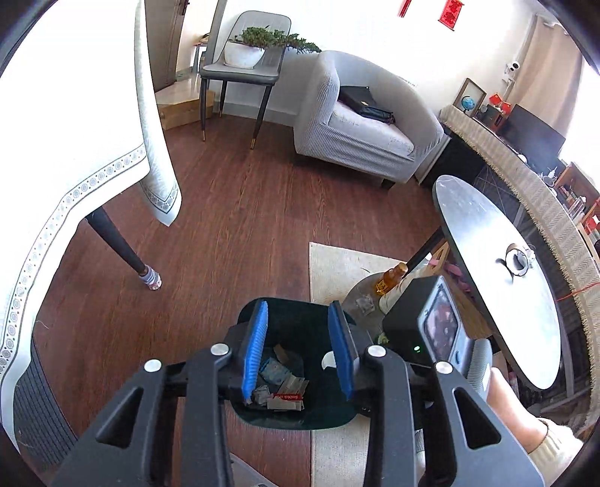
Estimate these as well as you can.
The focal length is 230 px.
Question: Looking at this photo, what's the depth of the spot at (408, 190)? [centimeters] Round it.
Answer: 145

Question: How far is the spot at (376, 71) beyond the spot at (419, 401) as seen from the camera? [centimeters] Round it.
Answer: 103

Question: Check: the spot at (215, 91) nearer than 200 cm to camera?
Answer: yep

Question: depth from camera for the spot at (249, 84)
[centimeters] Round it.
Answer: 127

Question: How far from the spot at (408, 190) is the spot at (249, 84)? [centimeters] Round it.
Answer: 134

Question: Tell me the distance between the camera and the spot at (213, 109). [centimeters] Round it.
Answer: 137

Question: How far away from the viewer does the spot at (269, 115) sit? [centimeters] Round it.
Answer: 146

